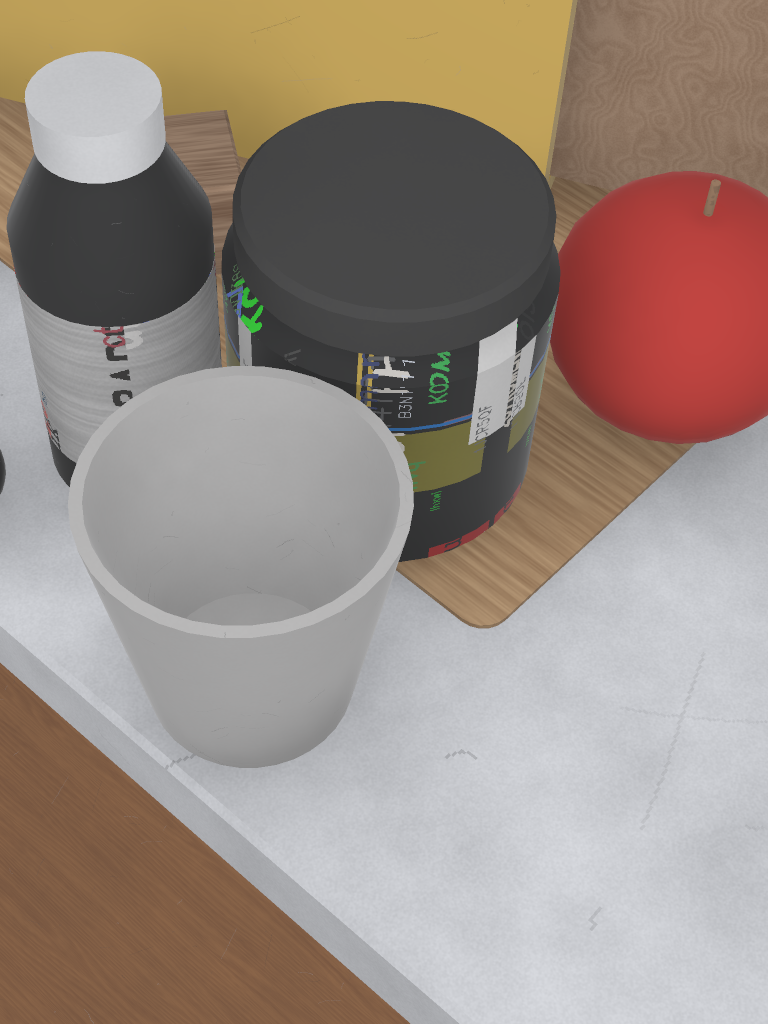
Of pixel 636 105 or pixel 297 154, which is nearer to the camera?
pixel 297 154

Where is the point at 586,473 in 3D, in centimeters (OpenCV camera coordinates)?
(5.7, -1.1, 44.1)

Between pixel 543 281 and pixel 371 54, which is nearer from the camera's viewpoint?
pixel 543 281

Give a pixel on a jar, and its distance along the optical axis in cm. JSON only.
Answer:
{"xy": [404, 292], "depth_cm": 34.8}

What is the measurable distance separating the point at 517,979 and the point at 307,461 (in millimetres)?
129

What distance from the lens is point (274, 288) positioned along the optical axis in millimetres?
353

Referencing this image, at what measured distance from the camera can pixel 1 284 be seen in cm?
47.9

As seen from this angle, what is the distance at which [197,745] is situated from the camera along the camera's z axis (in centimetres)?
37.6

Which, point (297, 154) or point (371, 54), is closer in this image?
point (297, 154)

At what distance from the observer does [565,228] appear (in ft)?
1.648

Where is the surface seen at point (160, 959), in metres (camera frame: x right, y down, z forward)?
(-0.182, 0.364, 1.271)

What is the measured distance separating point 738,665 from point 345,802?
4.32 inches

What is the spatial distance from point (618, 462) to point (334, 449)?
11.1 centimetres

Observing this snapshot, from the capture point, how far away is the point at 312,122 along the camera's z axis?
38.2 cm

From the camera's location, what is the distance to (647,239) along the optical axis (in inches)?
15.87

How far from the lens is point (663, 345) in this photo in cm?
40.0

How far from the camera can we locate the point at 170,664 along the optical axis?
0.335 metres

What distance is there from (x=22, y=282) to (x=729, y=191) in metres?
0.185
